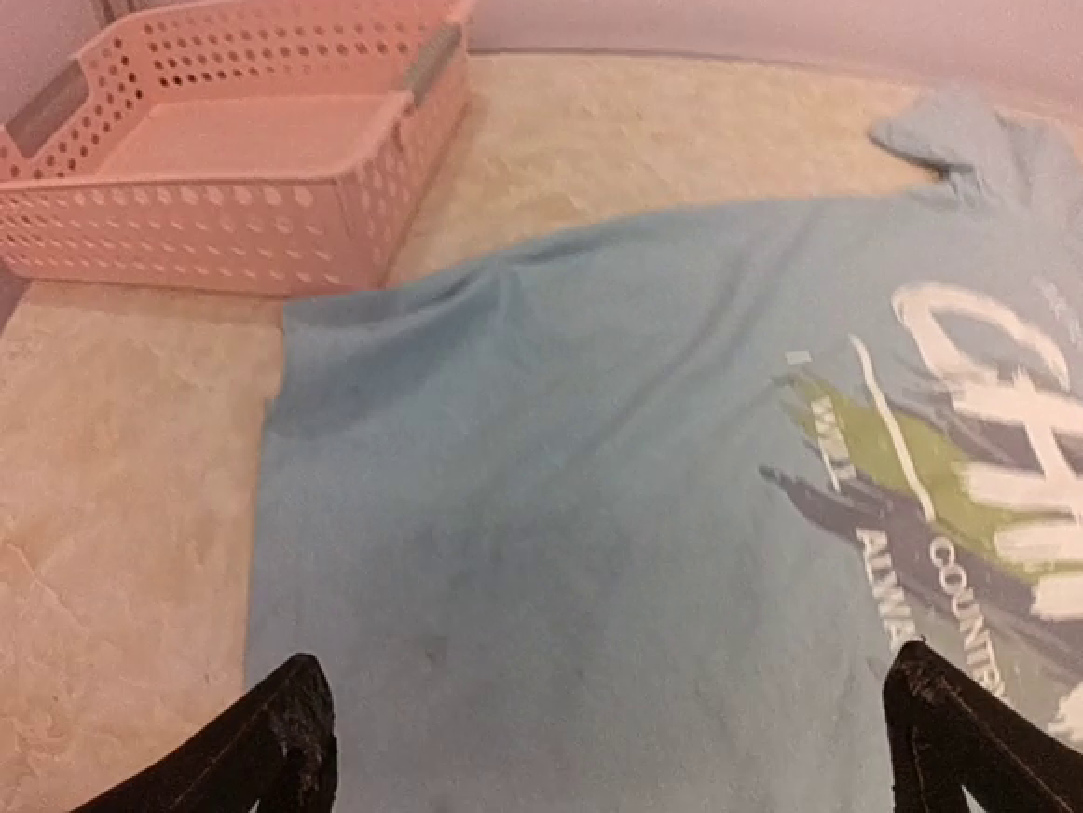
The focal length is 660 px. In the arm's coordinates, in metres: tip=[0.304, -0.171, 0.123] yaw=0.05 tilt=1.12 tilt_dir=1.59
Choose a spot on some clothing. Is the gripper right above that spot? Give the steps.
Clothing: pixel (623, 491)
Spot straight below the gripper: (584, 752)
Error right in the picture ≈ 0.016 m
Error up in the picture ≈ 0.095 m
Picture right, in the arm's axes = (cos(yaw), sin(yaw)) = (cos(0.05), sin(0.05)) = (0.999, 0.050)
Picture up, in the arm's axes = (-sin(yaw), cos(yaw)) = (-0.050, 0.999)
Move = error right · picture right + error up · picture up = 0.016 · (0.999, 0.050) + 0.095 · (-0.050, 0.999) = (0.011, 0.096) m
New position = tip + move = (0.304, -0.171) + (0.011, 0.096) = (0.315, -0.075) m
Distance to move = √(0.011² + 0.096²) = 0.097 m
Lined up (within 0.02 m)? 0.097 ≥ 0.02, so no
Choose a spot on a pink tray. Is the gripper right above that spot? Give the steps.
Pink tray: pixel (246, 142)
Spot straight below the gripper: (584, 752)
Error right in the picture ≈ -0.225 m
Error up in the picture ≈ 0.335 m
Picture right, in the arm's axes = (cos(yaw), sin(yaw)) = (cos(0.05), sin(0.05)) = (0.999, 0.050)
Picture up, in the arm's axes = (-sin(yaw), cos(yaw)) = (-0.050, 0.999)
Move = error right · picture right + error up · picture up = -0.225 · (0.999, 0.050) + 0.335 · (-0.050, 0.999) = (-0.242, 0.323) m
New position = tip + move = (0.304, -0.171) + (-0.242, 0.323) = (0.062, 0.152) m
Distance to move = √((-0.242)² + 0.323²) = 0.404 m
Lined up (within 0.02 m)? 0.404 ≥ 0.02, so no
